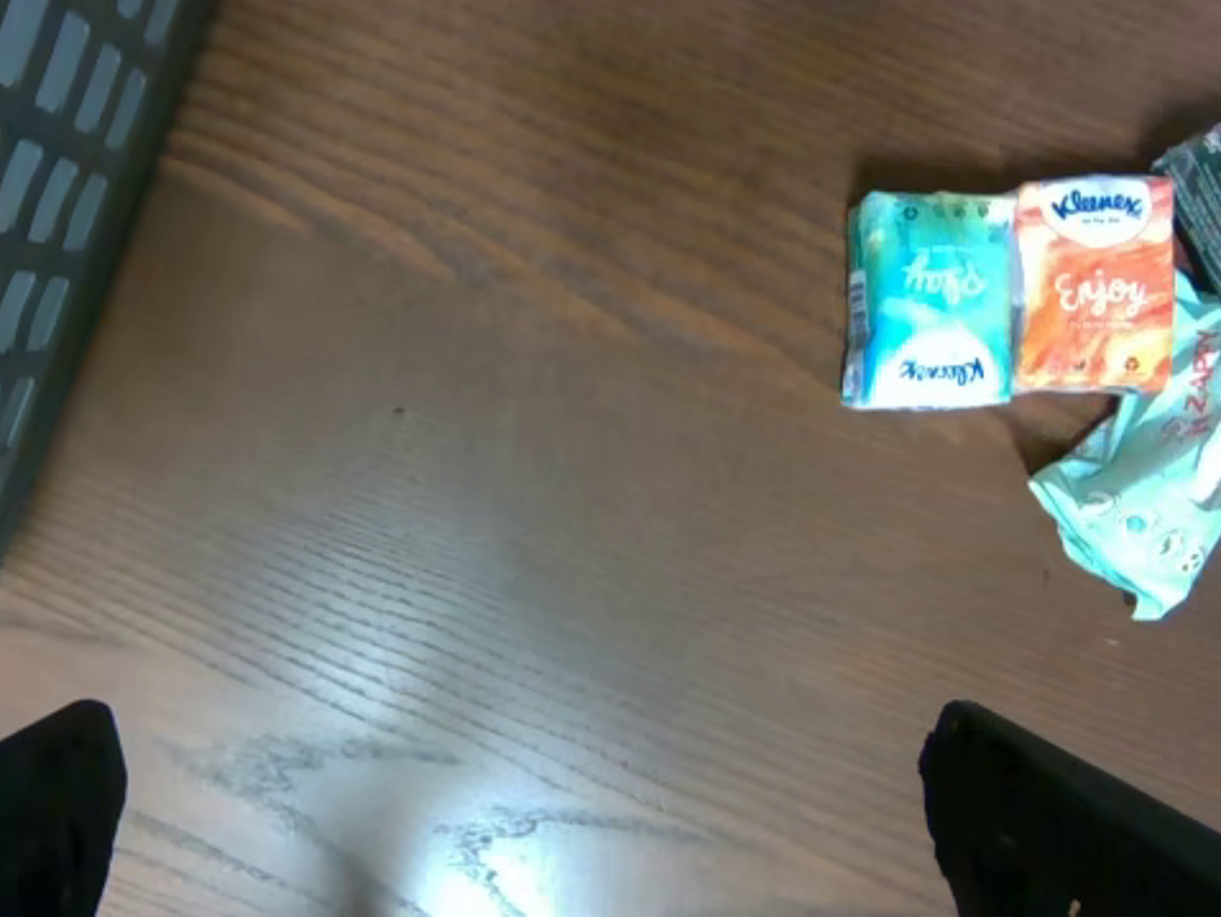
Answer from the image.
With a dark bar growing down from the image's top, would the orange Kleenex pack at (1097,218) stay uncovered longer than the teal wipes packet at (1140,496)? No.
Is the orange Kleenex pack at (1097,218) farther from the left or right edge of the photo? Left.
